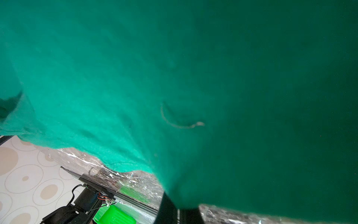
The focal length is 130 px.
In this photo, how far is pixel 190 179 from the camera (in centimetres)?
10.4

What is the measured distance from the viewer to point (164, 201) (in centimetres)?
6.8

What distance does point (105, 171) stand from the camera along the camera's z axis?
221 millimetres

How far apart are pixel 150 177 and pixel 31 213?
807 mm

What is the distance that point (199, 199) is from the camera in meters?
0.103

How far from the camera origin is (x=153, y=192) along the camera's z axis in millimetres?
166

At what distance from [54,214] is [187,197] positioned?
1.858 feet

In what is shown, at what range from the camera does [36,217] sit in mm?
551

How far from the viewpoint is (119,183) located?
9.61 inches

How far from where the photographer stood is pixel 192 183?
103mm

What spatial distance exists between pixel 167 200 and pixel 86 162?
0.256 meters

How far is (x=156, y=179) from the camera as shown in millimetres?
131

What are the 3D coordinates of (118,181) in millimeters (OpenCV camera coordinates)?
(-112, 121, 234)

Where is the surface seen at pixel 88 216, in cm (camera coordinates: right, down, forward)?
(-31.6, 34.2, 43.9)

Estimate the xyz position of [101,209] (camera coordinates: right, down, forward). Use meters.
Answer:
(-0.467, 0.550, 0.756)

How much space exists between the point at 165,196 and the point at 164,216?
0.037ft
